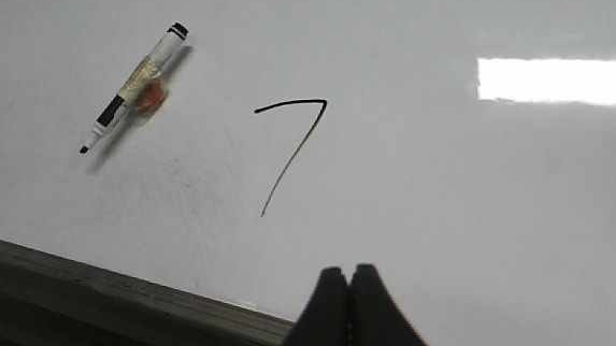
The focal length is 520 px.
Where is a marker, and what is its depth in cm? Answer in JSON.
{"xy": [146, 72], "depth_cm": 45.5}
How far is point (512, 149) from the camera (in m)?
0.347
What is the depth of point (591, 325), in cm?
29.5
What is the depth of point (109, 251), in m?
0.426
